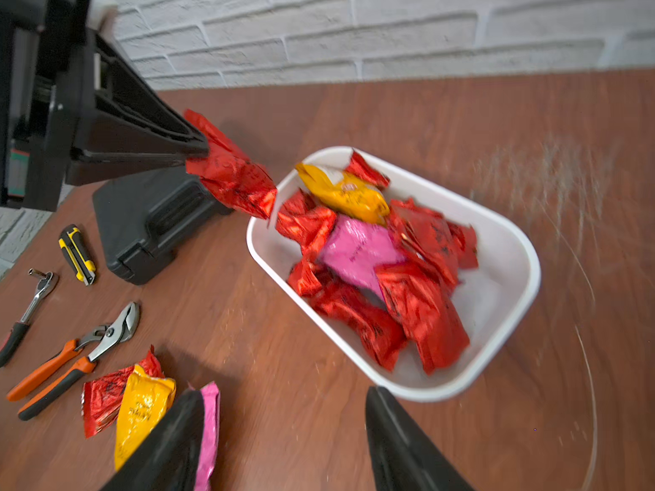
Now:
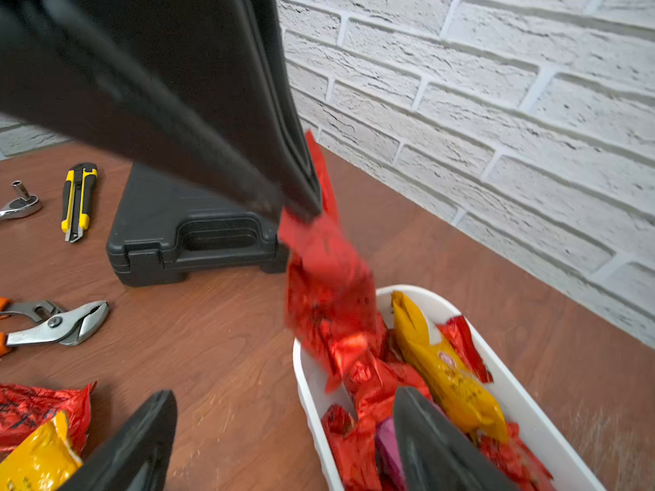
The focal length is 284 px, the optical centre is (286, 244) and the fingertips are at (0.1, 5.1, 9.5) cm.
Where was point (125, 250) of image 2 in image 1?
[120, 262]
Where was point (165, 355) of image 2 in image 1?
[188, 306]
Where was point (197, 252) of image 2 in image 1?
[169, 231]
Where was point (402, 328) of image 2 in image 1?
[309, 187]
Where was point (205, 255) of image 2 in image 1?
[175, 229]
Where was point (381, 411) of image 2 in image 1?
[317, 245]
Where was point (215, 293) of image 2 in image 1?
[200, 251]
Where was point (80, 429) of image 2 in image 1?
[157, 372]
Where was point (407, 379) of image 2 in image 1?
[320, 216]
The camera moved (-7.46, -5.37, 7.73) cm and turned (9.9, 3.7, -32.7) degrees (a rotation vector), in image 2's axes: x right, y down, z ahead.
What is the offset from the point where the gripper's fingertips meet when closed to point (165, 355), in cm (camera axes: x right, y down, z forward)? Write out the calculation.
In image 1: (188, 306)
Lens distortion: small
With the camera's turn undone = (188, 306) rotated by (-9.9, -3.7, 32.7) degrees = (130, 286)
Parallax in y = 286 − 355 = -69 px
Pixels from centre = 286 − 244 = 42 px
Depth = (focal length × move down − pixels from centre × move ahead) / parallax = (284 × (-5.37) − 42 × 7.73) / (-69) = (-1525.08 − 324.66) / (-69) = -1849.74 / (-69) = 26.8 cm
Right of the camera ≈ -11.4 cm
Down from the camera ≈ 9.7 cm
From the fingertips = (right, down, depth) − fingertips = (-11.4, 9.7, 26.8) − (0.1, 5.1, 9.5) = (-11.5, 4.6, 17.3) cm
Between the fingers? no
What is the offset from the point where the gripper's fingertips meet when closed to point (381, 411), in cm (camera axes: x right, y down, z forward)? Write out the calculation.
In image 1: (317, 245)
Lens distortion: small, but non-square pixels can throw off triangulation
Estimated depth ≈ 20.1 cm
Right of the camera ≈ 6.8 cm
Down from the camera ≈ 11.1 cm
From the fingertips = (right, down, depth) − fingertips = (6.8, 11.1, 20.1) − (0.1, 5.1, 9.5) = (6.7, 6.0, 10.6) cm
Between the fingers? no
